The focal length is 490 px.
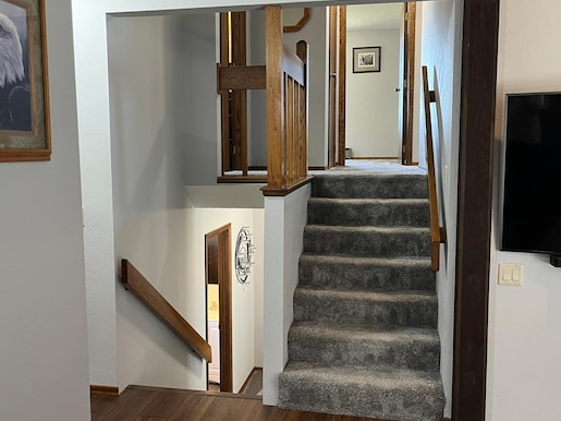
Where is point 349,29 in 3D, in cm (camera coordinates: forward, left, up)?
(796, -113, 298)

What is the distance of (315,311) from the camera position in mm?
3299

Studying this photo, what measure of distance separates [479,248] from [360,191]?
1769 millimetres

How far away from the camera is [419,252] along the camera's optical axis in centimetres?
358

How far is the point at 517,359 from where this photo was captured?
248cm

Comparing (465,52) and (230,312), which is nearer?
(465,52)

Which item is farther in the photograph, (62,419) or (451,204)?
(451,204)

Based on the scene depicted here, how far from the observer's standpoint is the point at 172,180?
13.1 feet

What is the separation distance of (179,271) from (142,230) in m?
0.86

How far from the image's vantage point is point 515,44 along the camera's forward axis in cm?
233

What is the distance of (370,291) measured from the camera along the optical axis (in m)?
3.39

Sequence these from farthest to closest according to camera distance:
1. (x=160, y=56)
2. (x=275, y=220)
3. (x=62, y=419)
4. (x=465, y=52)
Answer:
1. (x=160, y=56)
2. (x=275, y=220)
3. (x=465, y=52)
4. (x=62, y=419)

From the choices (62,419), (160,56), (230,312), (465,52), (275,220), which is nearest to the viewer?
(62,419)

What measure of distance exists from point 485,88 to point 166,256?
265 centimetres

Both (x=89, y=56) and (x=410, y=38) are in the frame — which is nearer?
(x=89, y=56)

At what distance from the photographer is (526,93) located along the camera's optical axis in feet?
7.35

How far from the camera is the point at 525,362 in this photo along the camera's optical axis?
247cm

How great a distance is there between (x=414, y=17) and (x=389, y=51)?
7.14 feet

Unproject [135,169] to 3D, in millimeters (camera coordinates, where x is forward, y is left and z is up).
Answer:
(3289, 976, 276)

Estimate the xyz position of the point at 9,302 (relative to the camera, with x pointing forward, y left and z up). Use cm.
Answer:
(144, 79, -27)

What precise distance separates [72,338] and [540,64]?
237 centimetres

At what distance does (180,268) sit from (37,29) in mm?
2898

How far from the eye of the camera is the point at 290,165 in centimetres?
336
